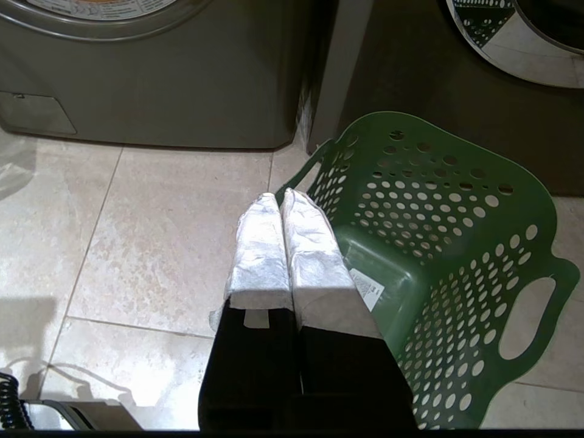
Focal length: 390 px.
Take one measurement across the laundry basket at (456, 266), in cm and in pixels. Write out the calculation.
Physical size ≈ 34.1 cm
Endpoints: (363, 116), (523, 373)
Size in pixels = √((523 − 363)² + (373 − 116)²) = 303 px
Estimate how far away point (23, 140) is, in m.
0.901
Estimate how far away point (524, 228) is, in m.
0.511
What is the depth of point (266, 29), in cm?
59.5
